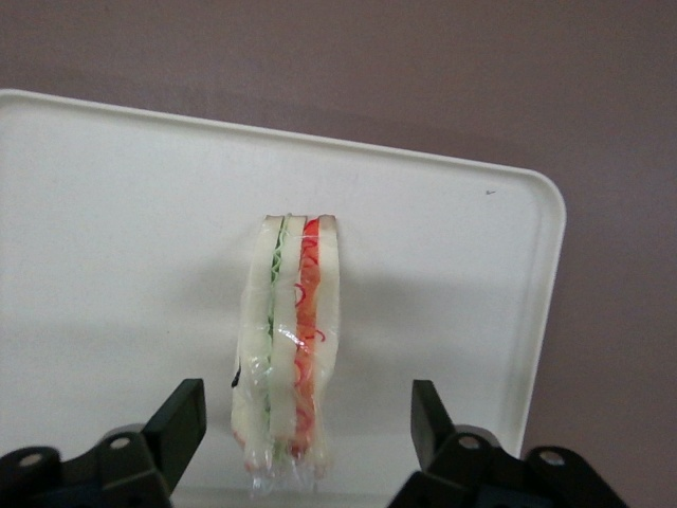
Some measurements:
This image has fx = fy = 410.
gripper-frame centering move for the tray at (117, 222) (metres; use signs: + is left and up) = 0.126, 0.059
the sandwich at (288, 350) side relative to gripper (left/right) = left
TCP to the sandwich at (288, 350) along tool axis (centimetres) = 3.6
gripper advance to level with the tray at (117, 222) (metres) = 0.101
